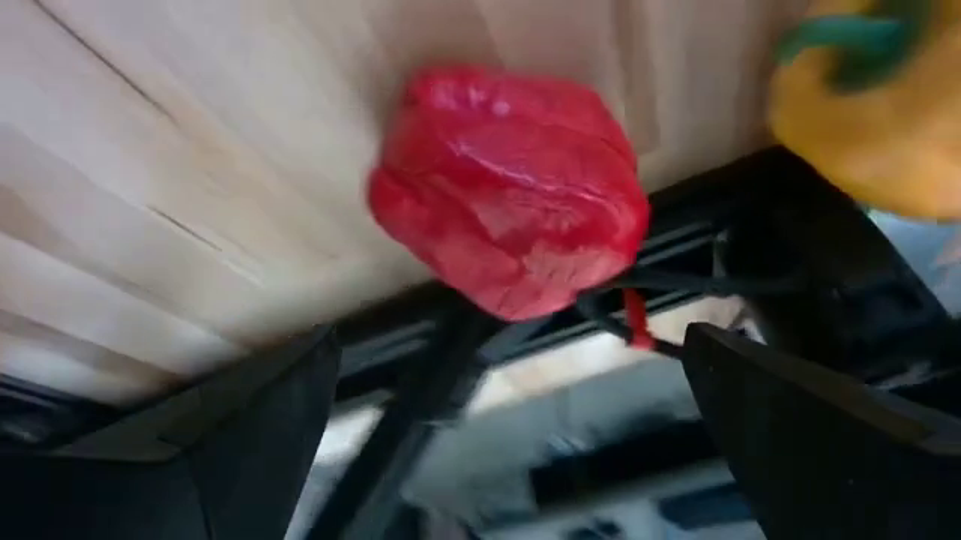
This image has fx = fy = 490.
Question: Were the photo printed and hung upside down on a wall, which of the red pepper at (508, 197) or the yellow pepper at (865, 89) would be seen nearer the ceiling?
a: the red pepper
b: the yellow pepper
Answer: a

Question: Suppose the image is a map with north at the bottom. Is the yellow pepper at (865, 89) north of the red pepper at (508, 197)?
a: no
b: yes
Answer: a

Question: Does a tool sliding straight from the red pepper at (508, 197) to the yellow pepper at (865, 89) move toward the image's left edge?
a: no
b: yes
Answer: a

